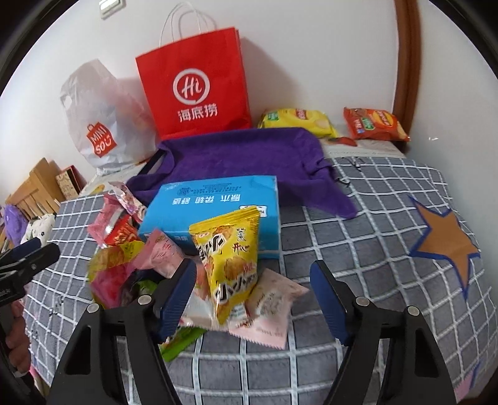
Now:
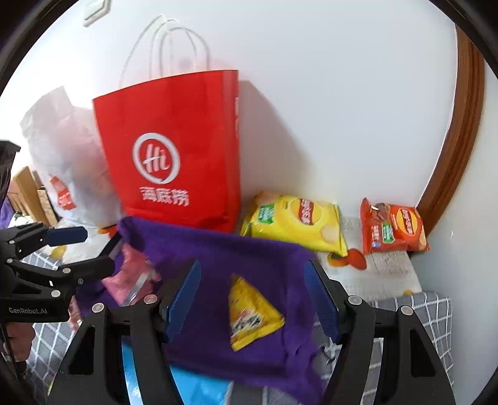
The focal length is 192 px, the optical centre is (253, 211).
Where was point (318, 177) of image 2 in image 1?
[305, 93]
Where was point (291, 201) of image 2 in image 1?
[289, 109]
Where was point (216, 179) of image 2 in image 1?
[236, 90]
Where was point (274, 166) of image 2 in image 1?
[272, 90]
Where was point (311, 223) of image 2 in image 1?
[307, 119]
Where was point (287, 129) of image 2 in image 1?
[275, 63]
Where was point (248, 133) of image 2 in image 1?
[249, 70]
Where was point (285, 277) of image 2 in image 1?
[295, 145]
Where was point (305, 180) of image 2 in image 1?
[296, 97]
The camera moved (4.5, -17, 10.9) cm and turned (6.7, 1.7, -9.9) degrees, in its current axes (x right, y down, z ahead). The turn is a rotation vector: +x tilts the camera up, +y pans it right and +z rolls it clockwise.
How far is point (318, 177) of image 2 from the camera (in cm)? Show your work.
Match in image 1: (305, 93)
Lens distortion: too large to triangulate
Depth ≈ 36.1 cm
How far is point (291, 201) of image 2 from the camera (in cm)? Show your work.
Match in image 1: (289, 109)
Lens distortion: too large to triangulate
Depth ≈ 35.7 cm
